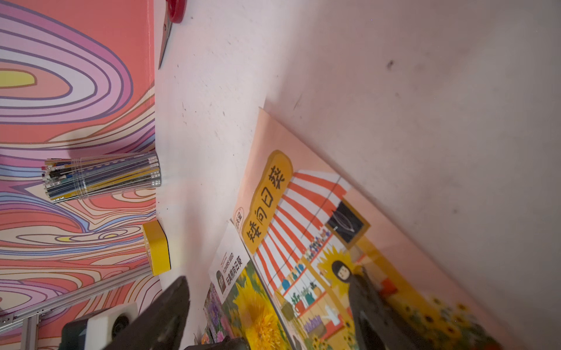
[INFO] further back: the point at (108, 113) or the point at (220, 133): point at (108, 113)
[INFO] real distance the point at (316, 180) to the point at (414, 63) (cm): 6.2
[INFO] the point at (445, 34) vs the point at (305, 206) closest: point at (445, 34)
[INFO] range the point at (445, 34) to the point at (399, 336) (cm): 9.5
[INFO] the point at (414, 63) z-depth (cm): 6.8
